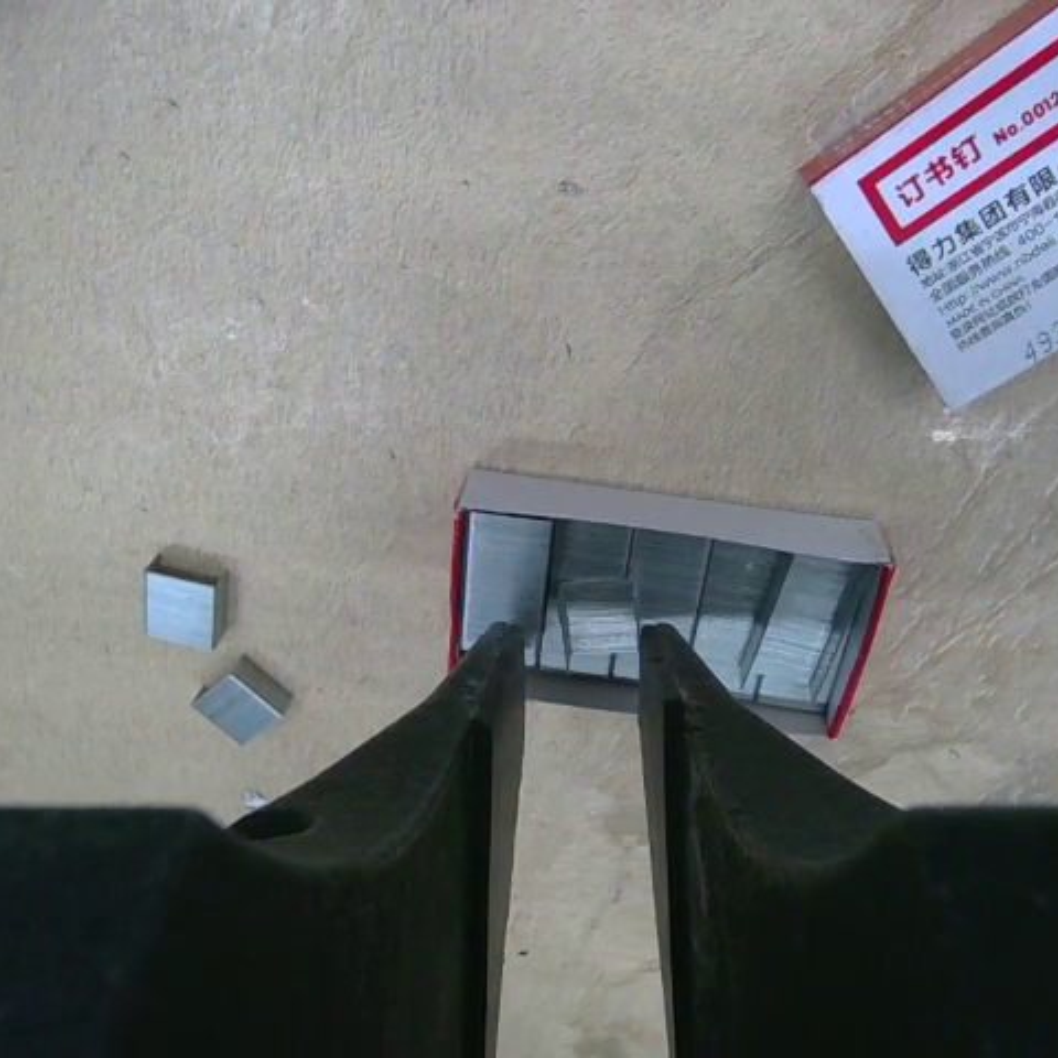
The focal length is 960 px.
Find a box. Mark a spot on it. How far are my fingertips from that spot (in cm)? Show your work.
Where the fingertips would meet: at (580, 642), depth: about 15.0 cm
Box: at (589, 560), depth: about 15.1 cm
Ahead = object depth - fingertip depth = 15.1 - 15.0 = 0.1 cm
Right of the fingertips: about 0.1 cm
Down from the fingertips: about -1.3 cm
Total distance = sqrt(ahead^2 + right^2 + down^2) = sqrt(0.1^2 + 0.1^2 + (-1.3)^2) = 1.3 cm
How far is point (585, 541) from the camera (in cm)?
14.9
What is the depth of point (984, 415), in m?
0.15
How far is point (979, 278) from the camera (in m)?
0.12
